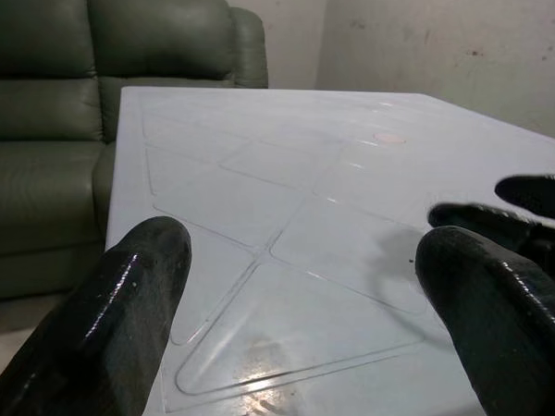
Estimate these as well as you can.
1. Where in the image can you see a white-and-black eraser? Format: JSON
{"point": null}
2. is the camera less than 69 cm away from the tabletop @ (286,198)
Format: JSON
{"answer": true}
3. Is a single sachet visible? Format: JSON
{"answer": false}
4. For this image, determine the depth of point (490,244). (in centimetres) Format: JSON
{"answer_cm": 8.3}
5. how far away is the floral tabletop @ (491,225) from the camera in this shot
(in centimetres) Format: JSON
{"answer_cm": null}
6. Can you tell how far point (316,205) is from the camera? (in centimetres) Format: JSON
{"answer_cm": 33.9}
